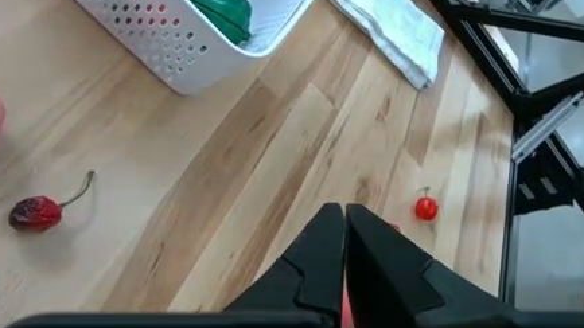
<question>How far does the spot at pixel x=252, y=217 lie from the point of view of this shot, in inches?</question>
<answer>13.0 inches</answer>
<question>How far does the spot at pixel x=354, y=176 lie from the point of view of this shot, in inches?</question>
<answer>16.6 inches</answer>
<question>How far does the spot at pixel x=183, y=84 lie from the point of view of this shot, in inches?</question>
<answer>12.1 inches</answer>
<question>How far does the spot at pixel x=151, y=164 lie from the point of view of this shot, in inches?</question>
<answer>11.5 inches</answer>
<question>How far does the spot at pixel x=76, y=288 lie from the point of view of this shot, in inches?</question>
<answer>9.6 inches</answer>
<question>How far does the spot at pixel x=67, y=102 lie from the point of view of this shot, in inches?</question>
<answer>10.6 inches</answer>
